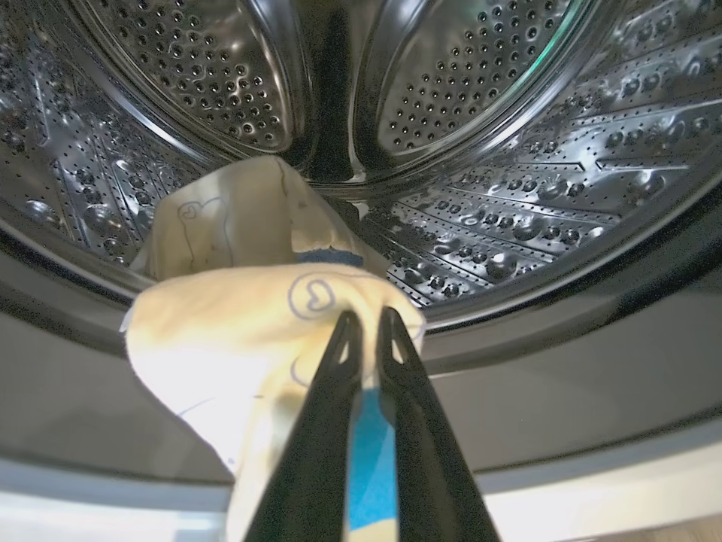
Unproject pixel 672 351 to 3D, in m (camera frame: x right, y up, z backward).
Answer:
(0.104, -0.027, -0.116)

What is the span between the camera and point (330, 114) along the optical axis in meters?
0.366

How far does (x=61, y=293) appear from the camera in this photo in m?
0.158

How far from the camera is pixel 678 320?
0.382ft

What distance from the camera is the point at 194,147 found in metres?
0.359

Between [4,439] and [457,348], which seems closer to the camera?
[4,439]

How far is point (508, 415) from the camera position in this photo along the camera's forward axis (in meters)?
0.145

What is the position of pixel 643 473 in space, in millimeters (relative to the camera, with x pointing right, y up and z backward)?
(138, -100, -171)

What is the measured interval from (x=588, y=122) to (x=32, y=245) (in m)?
0.361

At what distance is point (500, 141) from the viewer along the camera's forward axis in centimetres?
33.4

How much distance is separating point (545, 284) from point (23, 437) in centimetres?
20.4

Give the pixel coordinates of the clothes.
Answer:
[247, 330]

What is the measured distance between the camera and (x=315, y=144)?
38.1 centimetres

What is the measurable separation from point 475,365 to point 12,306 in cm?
18.9

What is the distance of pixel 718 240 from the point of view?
11.0 cm

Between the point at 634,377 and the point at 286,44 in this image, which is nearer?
the point at 634,377

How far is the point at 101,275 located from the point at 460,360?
0.561 ft

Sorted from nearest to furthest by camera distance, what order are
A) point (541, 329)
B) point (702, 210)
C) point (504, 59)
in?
point (702, 210) < point (541, 329) < point (504, 59)
